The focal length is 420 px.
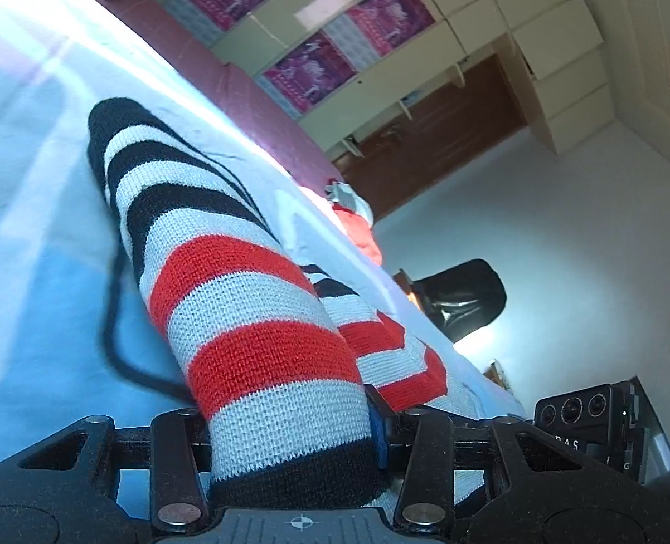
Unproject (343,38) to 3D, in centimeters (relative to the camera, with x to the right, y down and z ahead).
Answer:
(7.6, -144.7, 229.8)

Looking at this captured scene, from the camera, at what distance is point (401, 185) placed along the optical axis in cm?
382.2

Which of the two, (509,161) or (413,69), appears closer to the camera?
(413,69)

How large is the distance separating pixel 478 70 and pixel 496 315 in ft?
6.539

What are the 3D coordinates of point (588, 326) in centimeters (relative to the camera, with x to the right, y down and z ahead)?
(173.1, 34.6, 244.1)

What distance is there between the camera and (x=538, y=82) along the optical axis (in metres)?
2.670

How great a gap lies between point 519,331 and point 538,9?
231.2 centimetres

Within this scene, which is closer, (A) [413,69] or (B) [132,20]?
(B) [132,20]

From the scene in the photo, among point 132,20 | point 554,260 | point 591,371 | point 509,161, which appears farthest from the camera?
point 509,161

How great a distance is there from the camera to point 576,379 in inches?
91.73

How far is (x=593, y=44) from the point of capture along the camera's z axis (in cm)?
240.5

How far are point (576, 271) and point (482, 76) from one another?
1.754 meters

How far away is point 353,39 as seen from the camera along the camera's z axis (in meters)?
2.309

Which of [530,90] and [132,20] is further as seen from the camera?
[530,90]

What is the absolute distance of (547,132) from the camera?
311.0 centimetres

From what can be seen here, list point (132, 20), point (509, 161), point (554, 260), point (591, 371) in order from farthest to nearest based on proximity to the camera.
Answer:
point (509, 161) → point (554, 260) → point (591, 371) → point (132, 20)

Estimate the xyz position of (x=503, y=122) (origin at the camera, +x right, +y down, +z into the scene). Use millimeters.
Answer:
(1562, -1381, 3463)

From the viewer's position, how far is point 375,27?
2.267m

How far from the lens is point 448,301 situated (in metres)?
3.055

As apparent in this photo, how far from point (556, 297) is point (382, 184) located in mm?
1846

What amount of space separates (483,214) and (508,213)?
22.7 centimetres

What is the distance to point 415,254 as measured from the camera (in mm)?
3669

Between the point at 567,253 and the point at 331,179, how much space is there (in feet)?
6.460
